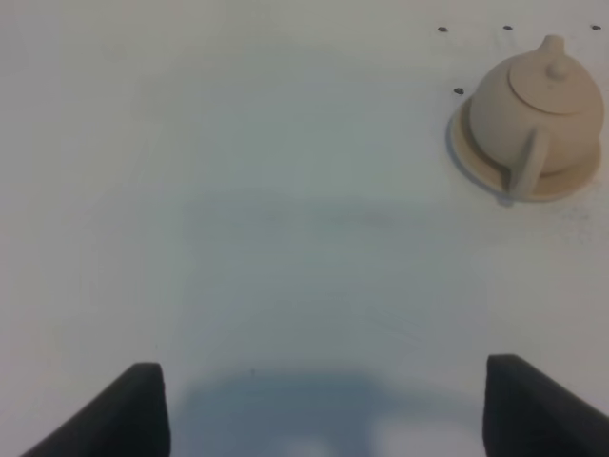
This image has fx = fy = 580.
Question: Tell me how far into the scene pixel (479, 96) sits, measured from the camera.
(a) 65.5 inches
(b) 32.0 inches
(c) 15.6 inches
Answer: (c)

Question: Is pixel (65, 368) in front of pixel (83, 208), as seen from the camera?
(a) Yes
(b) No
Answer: (a)

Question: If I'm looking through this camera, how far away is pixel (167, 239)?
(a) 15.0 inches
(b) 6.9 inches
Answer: (a)

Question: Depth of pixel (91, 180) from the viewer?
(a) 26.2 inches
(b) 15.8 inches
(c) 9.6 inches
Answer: (b)

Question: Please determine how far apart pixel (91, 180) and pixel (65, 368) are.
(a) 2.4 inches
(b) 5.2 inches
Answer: (b)

